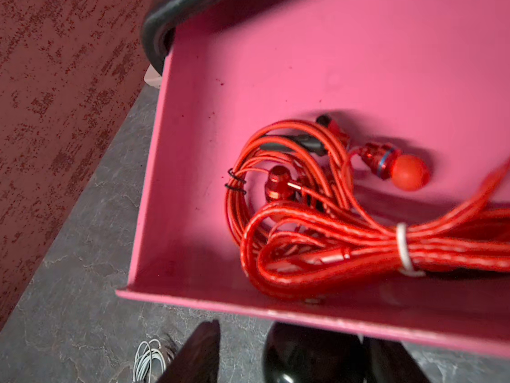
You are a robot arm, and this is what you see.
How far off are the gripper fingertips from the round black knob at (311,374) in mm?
16
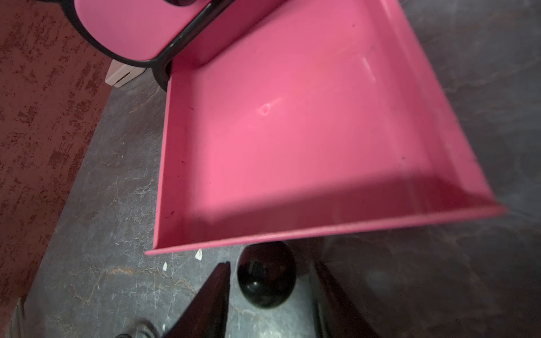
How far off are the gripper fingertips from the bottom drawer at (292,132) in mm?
80
